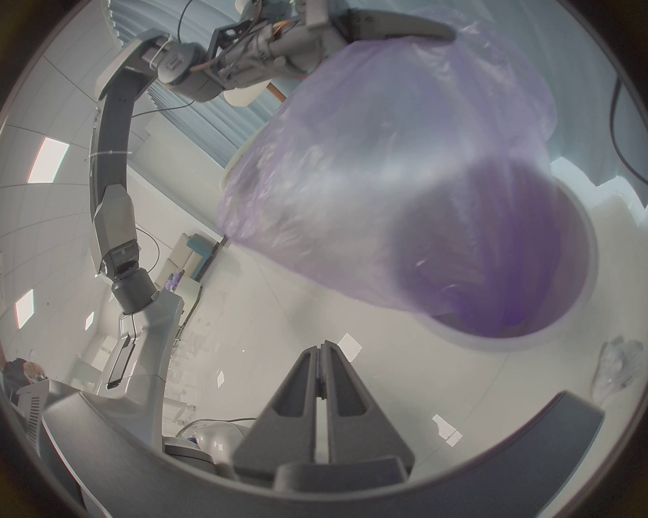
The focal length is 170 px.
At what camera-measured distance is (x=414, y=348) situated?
1.038 ft

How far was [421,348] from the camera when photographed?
1.015 ft

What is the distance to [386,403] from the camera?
27.8 cm

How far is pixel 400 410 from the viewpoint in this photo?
0.257 m

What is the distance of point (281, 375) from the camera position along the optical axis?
0.510 metres

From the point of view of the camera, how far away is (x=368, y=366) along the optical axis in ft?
1.162

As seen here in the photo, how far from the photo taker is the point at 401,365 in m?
0.314

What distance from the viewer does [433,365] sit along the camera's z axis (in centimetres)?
27.8

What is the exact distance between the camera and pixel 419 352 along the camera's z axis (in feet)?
1.005
